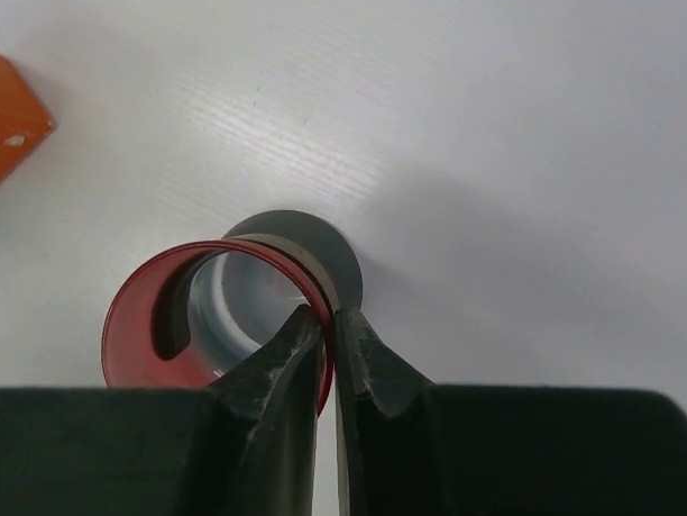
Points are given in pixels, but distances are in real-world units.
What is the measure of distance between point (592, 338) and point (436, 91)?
0.164m

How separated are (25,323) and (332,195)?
0.222m

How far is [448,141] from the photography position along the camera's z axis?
0.245 m

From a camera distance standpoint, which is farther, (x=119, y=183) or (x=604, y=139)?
(x=119, y=183)

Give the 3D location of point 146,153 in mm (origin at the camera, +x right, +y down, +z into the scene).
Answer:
(-119, -63, 263)

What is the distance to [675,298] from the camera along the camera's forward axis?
24.4cm

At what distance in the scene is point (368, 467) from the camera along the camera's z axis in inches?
2.13

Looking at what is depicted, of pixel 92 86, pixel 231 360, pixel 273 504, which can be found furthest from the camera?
pixel 92 86

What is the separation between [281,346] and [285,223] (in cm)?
16.2

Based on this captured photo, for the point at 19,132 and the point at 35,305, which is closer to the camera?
the point at 19,132

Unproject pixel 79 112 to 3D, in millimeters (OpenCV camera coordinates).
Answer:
(-162, -89, 264)

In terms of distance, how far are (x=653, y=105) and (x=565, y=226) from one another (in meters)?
0.076

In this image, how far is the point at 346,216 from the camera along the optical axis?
0.839 feet

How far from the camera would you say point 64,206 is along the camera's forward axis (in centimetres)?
27.2

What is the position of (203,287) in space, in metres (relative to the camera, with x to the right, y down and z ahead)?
(-0.058, 0.012, 0.183)

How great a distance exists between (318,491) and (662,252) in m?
0.247

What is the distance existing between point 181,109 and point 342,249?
0.415 ft

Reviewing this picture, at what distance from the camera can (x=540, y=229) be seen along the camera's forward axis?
0.246m

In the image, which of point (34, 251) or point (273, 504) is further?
point (34, 251)

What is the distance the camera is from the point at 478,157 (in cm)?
24.5

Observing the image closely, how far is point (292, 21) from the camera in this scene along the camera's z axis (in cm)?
24.5

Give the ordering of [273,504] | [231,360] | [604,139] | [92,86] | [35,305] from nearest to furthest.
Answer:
[273,504]
[231,360]
[604,139]
[92,86]
[35,305]

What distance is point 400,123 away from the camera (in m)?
0.247
